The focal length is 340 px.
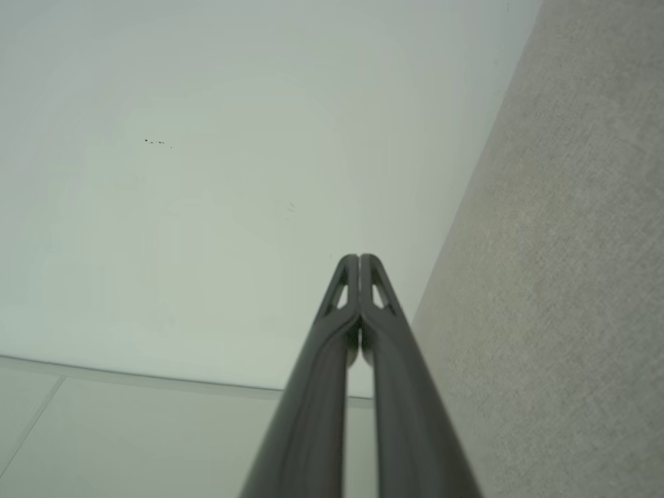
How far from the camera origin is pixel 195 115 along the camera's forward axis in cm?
59.2

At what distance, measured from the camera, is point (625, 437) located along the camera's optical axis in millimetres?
145

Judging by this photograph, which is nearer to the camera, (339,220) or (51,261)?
(339,220)

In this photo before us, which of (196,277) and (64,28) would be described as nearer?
(64,28)

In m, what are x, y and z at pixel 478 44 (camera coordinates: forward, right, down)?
(0.468, 0.212, -0.296)

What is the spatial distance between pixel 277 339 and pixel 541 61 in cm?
80.6

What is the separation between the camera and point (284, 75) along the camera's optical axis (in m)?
0.53

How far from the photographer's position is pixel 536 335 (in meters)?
0.21

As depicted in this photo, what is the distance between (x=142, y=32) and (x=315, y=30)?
27.2cm

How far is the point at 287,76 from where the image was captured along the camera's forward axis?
533mm

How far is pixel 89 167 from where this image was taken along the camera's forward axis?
669 mm

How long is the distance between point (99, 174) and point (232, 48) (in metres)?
0.37

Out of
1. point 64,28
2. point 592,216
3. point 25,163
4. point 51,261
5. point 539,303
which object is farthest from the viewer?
point 51,261

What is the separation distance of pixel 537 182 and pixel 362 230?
0.45 m

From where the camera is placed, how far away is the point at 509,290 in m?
0.26

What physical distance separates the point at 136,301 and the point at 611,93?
0.96 metres

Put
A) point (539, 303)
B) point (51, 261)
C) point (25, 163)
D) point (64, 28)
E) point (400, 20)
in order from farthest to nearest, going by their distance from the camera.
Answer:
point (51, 261) > point (25, 163) > point (64, 28) > point (400, 20) > point (539, 303)

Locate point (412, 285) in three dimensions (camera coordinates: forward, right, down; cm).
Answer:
(74.1, 17.9, 8.0)

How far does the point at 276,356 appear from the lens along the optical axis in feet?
3.04

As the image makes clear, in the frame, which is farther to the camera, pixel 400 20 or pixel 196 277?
pixel 196 277

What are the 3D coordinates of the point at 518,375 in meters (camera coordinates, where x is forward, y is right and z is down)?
(0.229, 0.132, 0.090)

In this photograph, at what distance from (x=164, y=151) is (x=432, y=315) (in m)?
0.55

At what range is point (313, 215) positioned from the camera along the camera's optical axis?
2.196 ft
